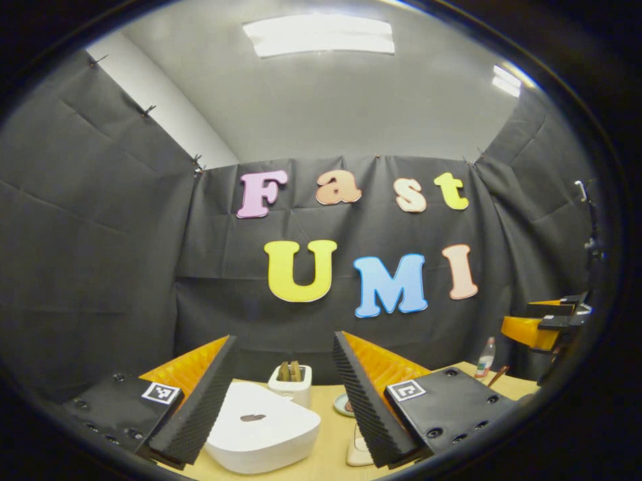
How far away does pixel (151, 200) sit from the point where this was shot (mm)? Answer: I'd estimate 862 mm.
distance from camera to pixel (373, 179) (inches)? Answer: The camera is 47.2 in from pixel (373, 179).
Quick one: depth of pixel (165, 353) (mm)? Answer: Maybe 757 mm.
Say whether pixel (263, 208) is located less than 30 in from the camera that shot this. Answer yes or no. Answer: No
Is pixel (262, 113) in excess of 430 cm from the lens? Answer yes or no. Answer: No
